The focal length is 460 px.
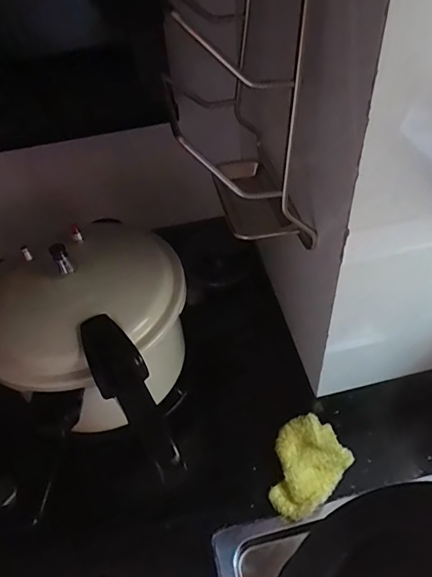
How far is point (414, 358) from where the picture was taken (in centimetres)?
61.1

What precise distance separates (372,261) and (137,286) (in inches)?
10.28

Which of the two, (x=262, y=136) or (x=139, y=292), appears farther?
(x=262, y=136)

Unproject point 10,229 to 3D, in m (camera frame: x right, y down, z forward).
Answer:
(-0.416, -0.119, 0.923)

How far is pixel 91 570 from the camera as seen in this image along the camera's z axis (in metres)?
0.569

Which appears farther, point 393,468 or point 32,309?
point 393,468

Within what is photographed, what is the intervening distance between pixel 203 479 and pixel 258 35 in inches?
22.83

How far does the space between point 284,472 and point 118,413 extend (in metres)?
0.240

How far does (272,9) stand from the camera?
20.02 inches

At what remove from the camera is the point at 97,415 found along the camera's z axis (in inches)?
22.90

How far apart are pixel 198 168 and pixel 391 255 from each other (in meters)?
0.480

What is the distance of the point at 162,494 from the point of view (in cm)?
63.6

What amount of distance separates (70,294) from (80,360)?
3.39 inches

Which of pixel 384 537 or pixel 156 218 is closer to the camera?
pixel 384 537

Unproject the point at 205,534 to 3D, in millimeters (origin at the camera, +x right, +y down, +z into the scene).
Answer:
(-14, 325, 601)

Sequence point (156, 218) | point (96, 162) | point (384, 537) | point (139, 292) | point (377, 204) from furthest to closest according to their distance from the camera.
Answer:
point (156, 218)
point (96, 162)
point (384, 537)
point (139, 292)
point (377, 204)

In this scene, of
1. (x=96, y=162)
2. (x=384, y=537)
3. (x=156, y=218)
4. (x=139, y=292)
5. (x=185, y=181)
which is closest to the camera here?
(x=139, y=292)

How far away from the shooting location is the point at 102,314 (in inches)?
20.32

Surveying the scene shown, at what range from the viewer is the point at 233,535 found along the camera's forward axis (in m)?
0.599

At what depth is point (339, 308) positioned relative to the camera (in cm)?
49.3

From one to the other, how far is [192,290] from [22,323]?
374mm

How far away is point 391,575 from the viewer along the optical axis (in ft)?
1.913

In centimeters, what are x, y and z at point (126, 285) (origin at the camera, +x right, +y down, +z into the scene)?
(-10.5, -0.3, 53.2)
